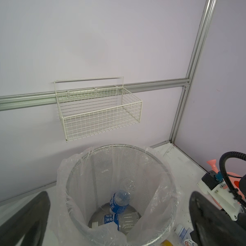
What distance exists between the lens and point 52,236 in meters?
0.474

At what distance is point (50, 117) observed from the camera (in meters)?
0.515

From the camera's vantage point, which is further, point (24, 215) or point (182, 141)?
point (182, 141)

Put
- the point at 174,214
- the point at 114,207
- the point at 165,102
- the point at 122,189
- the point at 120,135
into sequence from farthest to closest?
the point at 165,102 > the point at 120,135 > the point at 122,189 > the point at 114,207 > the point at 174,214

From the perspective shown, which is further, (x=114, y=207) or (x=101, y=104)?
(x=101, y=104)

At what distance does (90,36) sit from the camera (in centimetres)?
45.5

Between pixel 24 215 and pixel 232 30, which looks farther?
pixel 232 30

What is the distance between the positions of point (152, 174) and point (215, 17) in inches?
28.16

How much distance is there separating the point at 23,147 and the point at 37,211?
0.543 m

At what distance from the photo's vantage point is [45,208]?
0.090 metres

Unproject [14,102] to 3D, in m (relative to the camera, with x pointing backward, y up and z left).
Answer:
(-0.423, 0.059, 0.337)

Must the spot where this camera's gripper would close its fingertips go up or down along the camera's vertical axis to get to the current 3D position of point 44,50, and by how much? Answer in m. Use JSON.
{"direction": "up", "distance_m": 0.254}

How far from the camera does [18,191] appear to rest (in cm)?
58.7

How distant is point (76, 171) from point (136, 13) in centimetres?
53.6

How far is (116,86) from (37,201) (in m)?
0.530

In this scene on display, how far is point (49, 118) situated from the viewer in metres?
0.515

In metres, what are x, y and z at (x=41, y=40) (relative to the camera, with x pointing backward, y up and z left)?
(-0.397, 0.224, 0.238)

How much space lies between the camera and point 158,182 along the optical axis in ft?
1.254

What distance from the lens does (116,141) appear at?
2.438 ft

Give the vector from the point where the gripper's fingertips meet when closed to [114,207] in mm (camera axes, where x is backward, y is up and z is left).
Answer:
(-399, -228, 30)

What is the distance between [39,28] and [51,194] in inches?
22.90

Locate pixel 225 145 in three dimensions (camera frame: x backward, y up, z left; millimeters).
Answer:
(-709, -106, -516)

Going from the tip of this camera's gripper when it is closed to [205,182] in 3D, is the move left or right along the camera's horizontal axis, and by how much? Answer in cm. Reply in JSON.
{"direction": "right", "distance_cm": 20.1}

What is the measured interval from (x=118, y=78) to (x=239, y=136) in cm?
60.7

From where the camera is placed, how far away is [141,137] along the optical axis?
32.85 inches

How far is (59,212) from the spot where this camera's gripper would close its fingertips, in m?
0.249

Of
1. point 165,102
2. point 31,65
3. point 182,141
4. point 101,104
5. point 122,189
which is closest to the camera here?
point 31,65
